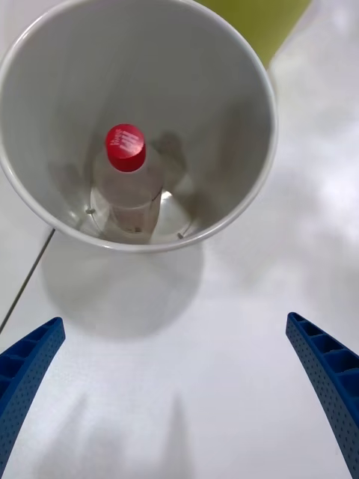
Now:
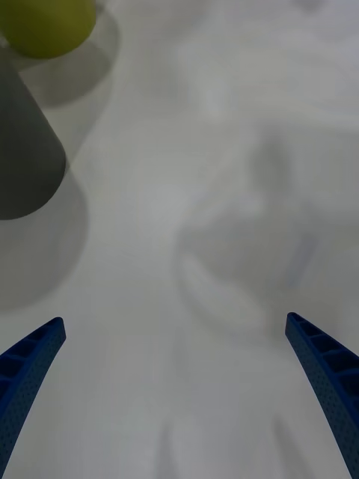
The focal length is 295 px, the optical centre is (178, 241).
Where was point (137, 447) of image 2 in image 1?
out of view
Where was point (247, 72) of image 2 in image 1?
out of view
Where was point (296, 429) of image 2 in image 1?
out of view
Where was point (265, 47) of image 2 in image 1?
out of view
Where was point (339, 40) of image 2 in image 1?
out of view
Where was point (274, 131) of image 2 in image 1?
out of view
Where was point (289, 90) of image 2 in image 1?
out of view
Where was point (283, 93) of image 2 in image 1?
out of view
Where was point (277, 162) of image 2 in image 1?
out of view
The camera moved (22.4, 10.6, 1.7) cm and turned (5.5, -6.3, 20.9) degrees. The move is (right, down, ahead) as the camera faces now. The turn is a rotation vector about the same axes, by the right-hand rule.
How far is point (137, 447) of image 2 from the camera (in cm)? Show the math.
In image 1: out of view, so can't triangulate
Depth: about 32.4 cm
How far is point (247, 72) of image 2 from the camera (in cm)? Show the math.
In image 1: out of view, so can't triangulate
Depth: about 43.6 cm
